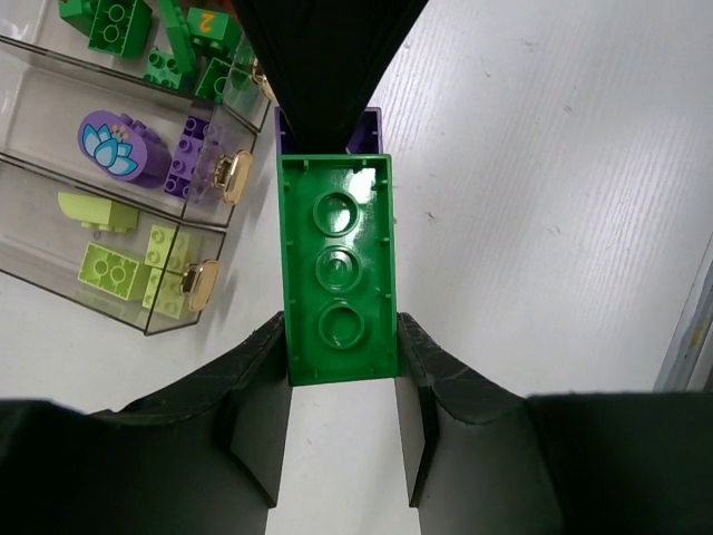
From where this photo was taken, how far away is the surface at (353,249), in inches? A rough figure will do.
Looks like 5 in.

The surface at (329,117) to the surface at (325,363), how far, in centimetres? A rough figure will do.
7 cm or so.

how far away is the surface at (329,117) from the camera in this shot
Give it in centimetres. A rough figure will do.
Looks like 12 cm.

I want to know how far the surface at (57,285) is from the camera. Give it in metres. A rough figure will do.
Around 0.33 m.

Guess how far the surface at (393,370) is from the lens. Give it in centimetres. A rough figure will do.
Somewhere near 13 cm.

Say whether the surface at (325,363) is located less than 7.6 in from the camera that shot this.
Yes

